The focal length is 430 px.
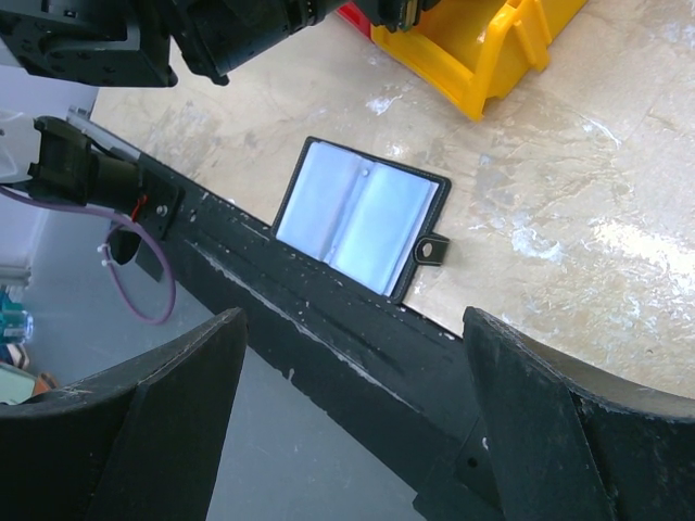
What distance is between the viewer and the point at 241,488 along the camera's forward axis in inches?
15.76

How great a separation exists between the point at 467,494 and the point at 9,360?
76.7cm

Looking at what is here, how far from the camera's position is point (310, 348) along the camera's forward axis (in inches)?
14.71

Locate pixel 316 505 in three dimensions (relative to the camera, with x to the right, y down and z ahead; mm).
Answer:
(-33, 198, 352)

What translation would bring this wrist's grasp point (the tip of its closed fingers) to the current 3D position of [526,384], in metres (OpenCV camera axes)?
(0.039, 0.008, -0.055)

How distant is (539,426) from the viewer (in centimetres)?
8.7

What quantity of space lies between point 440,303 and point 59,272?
0.64 meters

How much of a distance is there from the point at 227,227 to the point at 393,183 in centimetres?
20.4

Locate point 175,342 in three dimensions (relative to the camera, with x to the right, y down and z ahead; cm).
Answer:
(-4.7, 1.9, 11.0)

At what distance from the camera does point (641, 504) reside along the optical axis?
6.1cm

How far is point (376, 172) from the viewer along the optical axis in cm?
35.4

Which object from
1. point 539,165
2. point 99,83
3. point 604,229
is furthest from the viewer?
point 539,165

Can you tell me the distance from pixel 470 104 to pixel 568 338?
164 millimetres

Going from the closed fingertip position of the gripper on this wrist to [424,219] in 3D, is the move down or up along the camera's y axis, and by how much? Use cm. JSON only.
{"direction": "up", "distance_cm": 5.4}

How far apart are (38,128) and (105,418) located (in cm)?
48.0

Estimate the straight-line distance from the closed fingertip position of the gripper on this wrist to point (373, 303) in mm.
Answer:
197

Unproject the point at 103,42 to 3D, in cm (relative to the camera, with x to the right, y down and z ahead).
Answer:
(-12.6, -11.2, 21.1)

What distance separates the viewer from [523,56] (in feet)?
0.87

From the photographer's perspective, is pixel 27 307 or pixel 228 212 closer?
pixel 228 212

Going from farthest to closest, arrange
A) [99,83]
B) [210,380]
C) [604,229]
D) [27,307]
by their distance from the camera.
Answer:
1. [27,307]
2. [604,229]
3. [99,83]
4. [210,380]

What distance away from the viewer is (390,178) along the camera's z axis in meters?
0.34

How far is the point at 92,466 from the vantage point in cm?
6.4

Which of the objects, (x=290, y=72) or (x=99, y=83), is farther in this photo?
(x=290, y=72)

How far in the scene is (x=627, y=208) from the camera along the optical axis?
0.838 feet

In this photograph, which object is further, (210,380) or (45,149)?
(45,149)

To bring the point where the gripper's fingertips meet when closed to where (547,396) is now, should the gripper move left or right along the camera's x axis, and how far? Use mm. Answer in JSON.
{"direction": "right", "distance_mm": 39}

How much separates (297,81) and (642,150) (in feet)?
1.02
